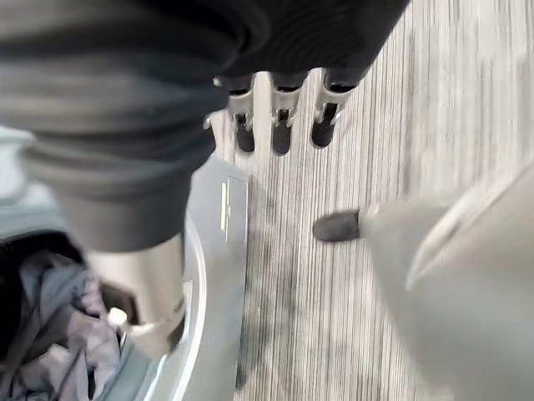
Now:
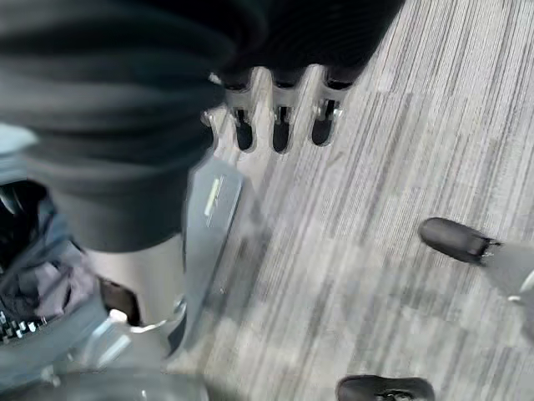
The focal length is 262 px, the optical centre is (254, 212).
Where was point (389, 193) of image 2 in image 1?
[420, 148]
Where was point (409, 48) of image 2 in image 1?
out of view
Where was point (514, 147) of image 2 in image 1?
out of view
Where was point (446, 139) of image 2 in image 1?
[468, 71]
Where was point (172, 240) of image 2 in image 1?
on the gripper
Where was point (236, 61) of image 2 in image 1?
on the gripper
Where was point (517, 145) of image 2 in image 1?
out of view
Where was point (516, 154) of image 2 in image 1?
out of view
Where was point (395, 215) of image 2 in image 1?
[435, 171]
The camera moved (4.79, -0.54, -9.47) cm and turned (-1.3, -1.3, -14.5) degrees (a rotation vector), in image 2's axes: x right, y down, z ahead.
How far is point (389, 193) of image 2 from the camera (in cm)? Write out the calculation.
In image 1: (420, 148)
Lens distortion: small
With the camera's turn undone = (420, 148) rotated by (1.3, 1.3, 14.5) degrees = (441, 186)
Shift in x = 441 - 389 = 52 px
Pixels from centre = 441 - 254 = 187 px
Depth = (focal length * move right - pixels from centre * move ahead) / shift = (262 * 4.79 - 187 * (-9.47)) / 52 = (1254.98 - (-1770.89)) / 52 = 3025.87 / 52 = 58.2 cm
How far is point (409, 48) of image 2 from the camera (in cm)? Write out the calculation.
In image 1: out of view, so can't triangulate
Depth by eye: about 61.0 cm
